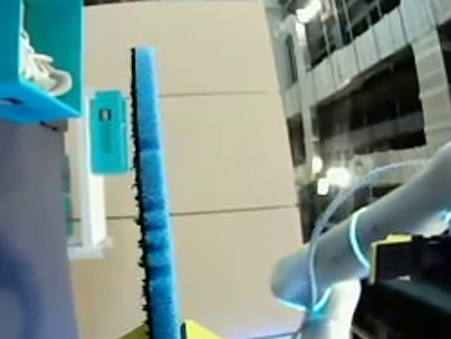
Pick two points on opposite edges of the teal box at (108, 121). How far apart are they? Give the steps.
Real span: about 40.6 cm
Edge pixels: (107, 90), (110, 173)
Apparent span = sqrt((110 - 107)^2 + (173 - 90)^2) = 83 px
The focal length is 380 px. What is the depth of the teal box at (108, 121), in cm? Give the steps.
Depth = focal length * real span / apparent span = 380 * 40.6 / 83 = 185.9 cm
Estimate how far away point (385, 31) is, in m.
5.11
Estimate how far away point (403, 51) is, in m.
4.85
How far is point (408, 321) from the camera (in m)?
4.70
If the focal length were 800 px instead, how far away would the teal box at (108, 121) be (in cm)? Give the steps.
Depth = focal length * real span / apparent span = 800 * 40.6 / 83 = 391.3 cm
